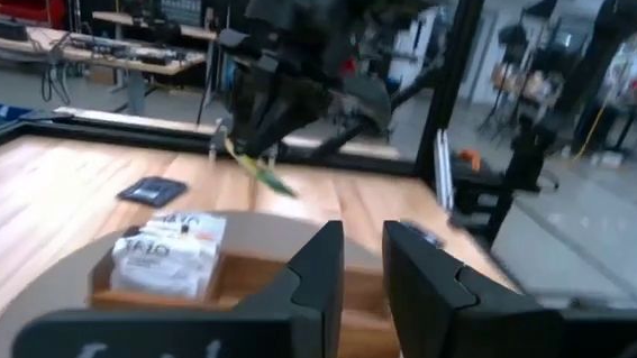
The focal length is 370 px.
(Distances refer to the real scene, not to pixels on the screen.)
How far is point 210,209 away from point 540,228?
284.9 centimetres

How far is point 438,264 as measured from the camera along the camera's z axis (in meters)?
0.074

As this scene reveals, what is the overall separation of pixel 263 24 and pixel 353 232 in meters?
0.303

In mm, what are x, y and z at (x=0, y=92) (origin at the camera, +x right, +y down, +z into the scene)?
(-2482, -676, 2896)

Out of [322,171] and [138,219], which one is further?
[322,171]

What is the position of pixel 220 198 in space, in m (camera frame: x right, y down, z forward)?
(-0.143, 0.028, 0.538)

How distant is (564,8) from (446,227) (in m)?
4.866

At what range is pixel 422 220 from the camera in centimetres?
57.8

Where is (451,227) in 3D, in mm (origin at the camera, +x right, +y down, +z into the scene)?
(212, 77, 574)

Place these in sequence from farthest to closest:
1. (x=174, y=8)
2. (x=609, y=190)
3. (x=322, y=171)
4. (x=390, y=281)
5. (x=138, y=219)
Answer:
1. (x=609, y=190)
2. (x=174, y=8)
3. (x=322, y=171)
4. (x=138, y=219)
5. (x=390, y=281)

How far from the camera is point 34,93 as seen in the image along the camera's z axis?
9.903 ft

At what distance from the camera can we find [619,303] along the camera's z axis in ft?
6.304

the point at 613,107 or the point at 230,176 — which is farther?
the point at 613,107

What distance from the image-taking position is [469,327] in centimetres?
5.3

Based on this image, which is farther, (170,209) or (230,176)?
(230,176)

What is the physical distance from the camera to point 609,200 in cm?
357.9

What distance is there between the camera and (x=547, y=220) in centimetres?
282.8

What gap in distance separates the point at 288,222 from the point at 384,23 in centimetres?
28.9

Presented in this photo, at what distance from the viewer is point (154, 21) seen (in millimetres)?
2346

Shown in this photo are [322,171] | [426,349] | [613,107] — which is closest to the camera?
[426,349]

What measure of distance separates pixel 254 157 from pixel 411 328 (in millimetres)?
271

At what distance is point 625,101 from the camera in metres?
4.135

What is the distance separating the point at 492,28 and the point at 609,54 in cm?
434.9
